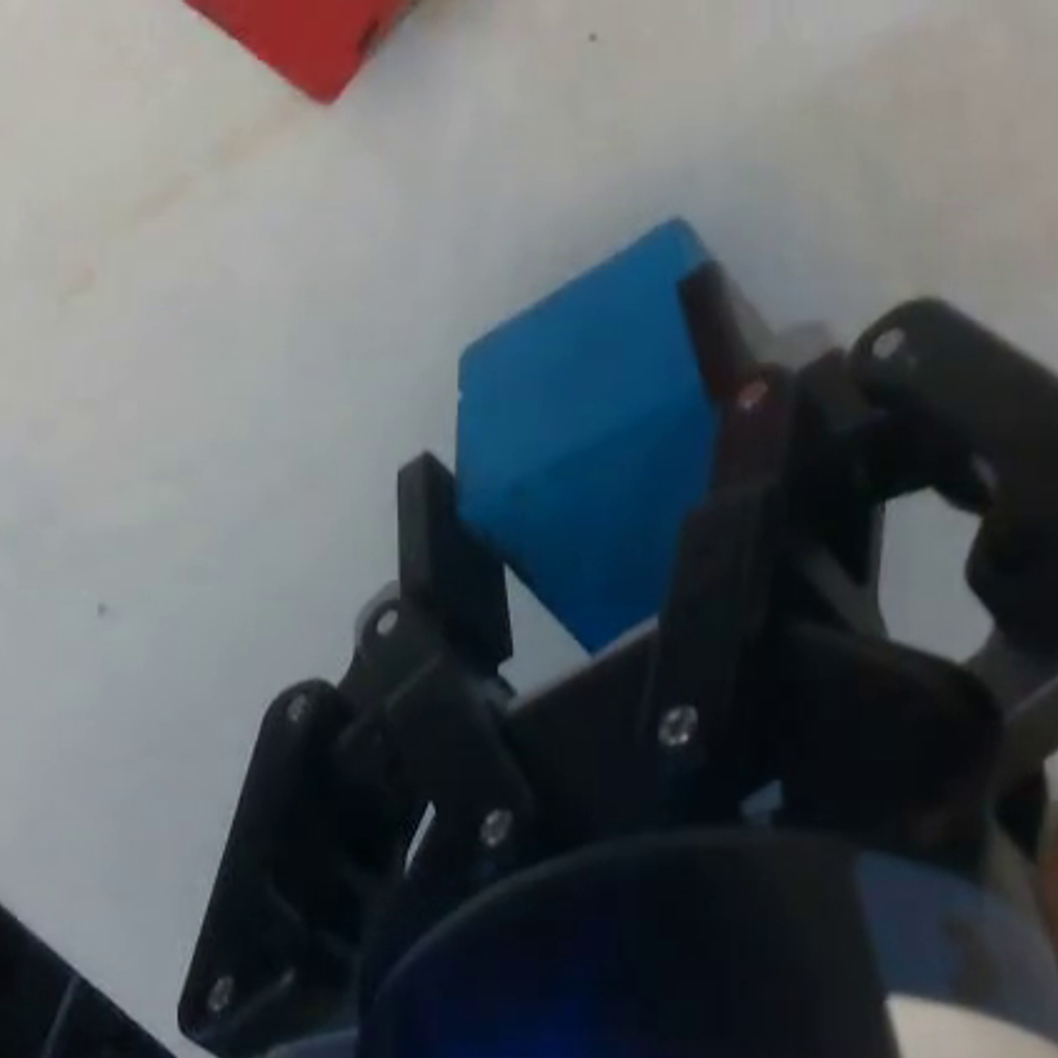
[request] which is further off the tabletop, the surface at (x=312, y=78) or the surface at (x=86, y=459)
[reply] the surface at (x=312, y=78)
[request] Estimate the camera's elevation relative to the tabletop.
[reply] 31.5 centimetres
